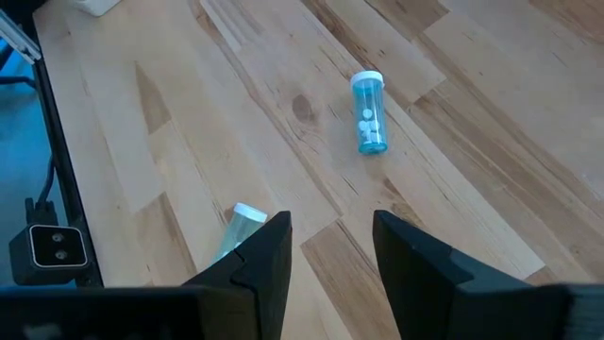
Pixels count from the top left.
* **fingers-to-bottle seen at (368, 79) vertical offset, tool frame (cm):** up by 4
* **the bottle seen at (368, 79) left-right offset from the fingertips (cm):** right by 4
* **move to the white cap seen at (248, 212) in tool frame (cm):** left by 6 / down by 6 / forward by 12
